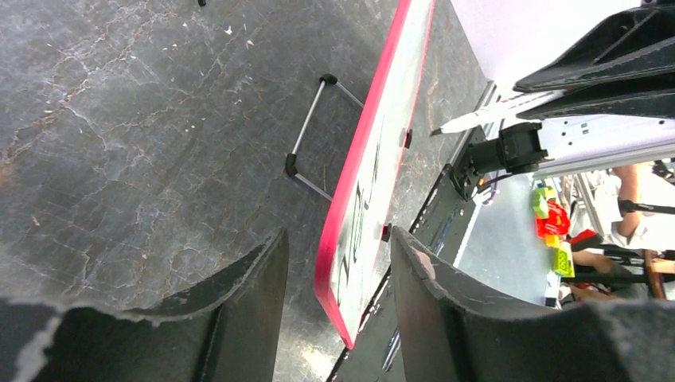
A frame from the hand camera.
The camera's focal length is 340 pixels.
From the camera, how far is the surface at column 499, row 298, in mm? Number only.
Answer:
75
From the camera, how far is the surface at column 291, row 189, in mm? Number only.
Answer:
382
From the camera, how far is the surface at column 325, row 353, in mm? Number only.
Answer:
379
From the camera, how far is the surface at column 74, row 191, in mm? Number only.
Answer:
247
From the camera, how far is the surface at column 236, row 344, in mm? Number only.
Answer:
75
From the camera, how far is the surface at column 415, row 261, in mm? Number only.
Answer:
101
